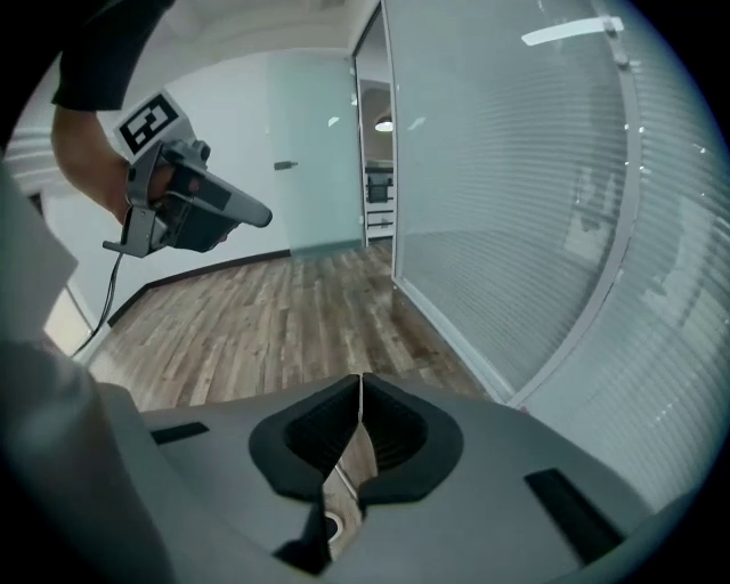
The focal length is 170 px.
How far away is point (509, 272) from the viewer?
1.630ft

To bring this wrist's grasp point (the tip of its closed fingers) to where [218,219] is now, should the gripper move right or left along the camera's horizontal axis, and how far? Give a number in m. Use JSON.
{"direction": "left", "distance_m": 0.150}

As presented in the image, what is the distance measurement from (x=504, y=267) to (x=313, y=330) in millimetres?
976

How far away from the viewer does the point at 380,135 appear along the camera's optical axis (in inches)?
68.03

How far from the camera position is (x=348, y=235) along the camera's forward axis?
6.955ft

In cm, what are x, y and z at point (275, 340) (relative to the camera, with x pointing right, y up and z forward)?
(-51.2, -30.3, 90.2)

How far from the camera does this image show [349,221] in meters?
2.044

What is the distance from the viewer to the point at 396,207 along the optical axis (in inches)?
45.14

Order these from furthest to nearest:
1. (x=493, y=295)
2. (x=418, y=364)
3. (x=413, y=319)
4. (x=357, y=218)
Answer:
(x=357, y=218), (x=413, y=319), (x=418, y=364), (x=493, y=295)

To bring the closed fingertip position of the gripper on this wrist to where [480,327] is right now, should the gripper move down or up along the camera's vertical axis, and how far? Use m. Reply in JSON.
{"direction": "down", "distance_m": 0.124}

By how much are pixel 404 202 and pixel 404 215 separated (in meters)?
0.082

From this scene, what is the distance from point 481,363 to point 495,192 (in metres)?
0.702

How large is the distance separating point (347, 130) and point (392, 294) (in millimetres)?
1850

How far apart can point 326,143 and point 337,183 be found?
0.463m

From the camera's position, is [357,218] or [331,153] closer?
[331,153]

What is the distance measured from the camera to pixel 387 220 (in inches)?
96.03

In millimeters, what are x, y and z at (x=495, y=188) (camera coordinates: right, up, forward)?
(441, 334, 452)

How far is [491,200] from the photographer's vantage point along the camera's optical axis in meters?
0.485

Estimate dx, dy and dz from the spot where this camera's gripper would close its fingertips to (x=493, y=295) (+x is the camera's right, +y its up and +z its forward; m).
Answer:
(0.507, 0.021, 0.473)

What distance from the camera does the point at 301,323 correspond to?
3.355 feet

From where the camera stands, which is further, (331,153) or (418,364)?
(331,153)

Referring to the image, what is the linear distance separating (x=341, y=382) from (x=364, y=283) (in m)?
1.308

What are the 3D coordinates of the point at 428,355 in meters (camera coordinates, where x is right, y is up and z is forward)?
(0.317, -0.338, 0.799)

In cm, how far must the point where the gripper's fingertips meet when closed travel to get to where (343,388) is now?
1.9

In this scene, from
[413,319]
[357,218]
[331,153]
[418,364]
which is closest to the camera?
[418,364]

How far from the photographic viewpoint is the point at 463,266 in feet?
2.321

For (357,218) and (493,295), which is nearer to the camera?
(493,295)
